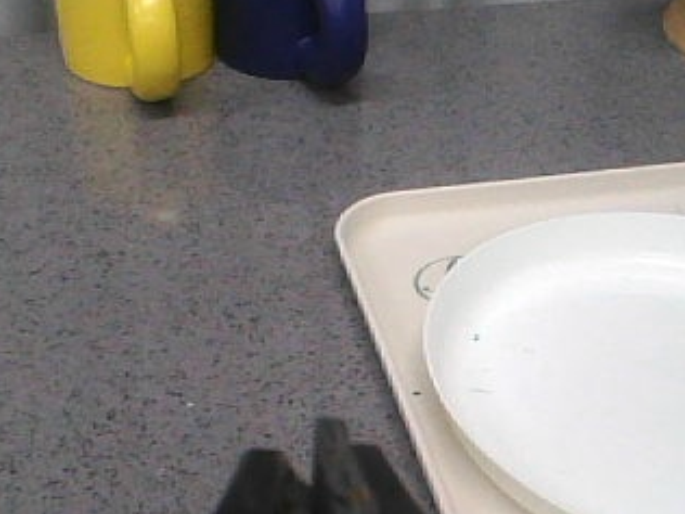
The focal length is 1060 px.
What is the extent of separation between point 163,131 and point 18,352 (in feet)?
0.601

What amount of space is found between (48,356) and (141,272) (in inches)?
2.47

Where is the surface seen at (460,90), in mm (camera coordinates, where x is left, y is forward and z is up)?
(-65, 594, 92)

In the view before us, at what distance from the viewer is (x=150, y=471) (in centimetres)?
34.6

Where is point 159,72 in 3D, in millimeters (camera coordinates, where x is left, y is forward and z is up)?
(93, 539, 94)

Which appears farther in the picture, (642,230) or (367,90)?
(367,90)

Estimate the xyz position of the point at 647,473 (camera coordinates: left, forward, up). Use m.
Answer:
(-0.099, 0.349, -0.071)

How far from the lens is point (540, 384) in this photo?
1.259 feet

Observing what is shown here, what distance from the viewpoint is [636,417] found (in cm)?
37.1

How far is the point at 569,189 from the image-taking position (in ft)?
1.600

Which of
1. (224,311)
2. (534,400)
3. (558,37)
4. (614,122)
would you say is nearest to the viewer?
(534,400)

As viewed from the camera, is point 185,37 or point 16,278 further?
point 185,37

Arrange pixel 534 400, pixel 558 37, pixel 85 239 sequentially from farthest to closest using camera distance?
1. pixel 558 37
2. pixel 85 239
3. pixel 534 400

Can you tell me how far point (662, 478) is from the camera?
0.348m

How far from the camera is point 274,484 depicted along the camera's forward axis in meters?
0.106

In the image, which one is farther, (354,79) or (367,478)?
(354,79)

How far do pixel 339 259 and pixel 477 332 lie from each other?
0.076 m

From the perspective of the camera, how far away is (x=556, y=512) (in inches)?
12.59

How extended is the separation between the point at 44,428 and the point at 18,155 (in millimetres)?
202

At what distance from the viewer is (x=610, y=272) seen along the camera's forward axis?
1.441 feet

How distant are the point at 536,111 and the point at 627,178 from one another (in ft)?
0.308

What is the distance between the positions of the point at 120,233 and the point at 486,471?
0.673ft

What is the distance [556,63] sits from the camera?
0.623 metres
